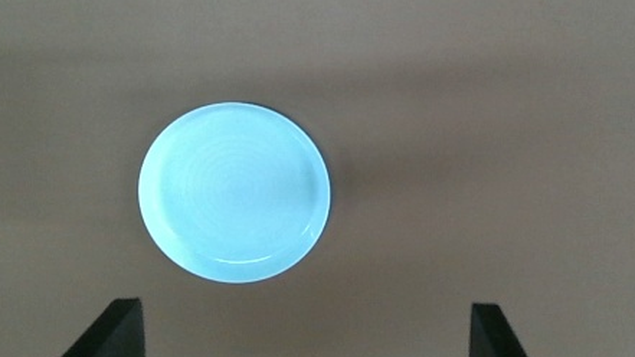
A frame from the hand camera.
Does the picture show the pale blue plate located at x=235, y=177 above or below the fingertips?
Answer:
Above
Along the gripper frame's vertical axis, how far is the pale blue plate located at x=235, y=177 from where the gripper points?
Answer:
1.9 inches down
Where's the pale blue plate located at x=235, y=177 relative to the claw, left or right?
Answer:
Left!
